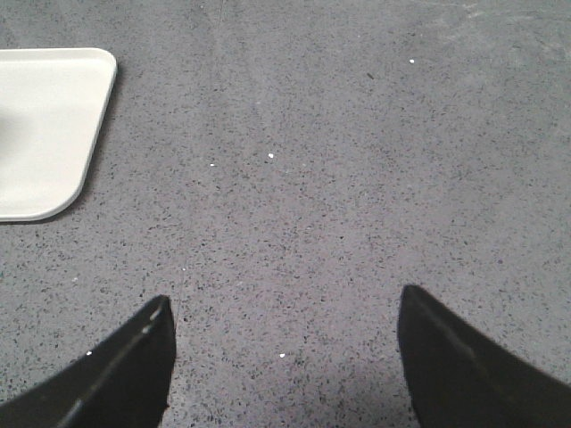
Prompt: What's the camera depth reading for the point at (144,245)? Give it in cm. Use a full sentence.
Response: The distance between the lens and the point at (144,245) is 33.9 cm.

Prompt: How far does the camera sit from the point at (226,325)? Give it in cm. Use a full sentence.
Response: The distance between the lens and the point at (226,325) is 30.2 cm.

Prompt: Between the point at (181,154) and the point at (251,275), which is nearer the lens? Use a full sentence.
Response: Of the two, the point at (251,275) and the point at (181,154), the one nearest the camera is the point at (251,275).

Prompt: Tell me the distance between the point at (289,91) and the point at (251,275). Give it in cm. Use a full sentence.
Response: The point at (251,275) lies at a distance from the point at (289,91) of about 21.3 cm.

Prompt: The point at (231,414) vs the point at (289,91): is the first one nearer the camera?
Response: Yep

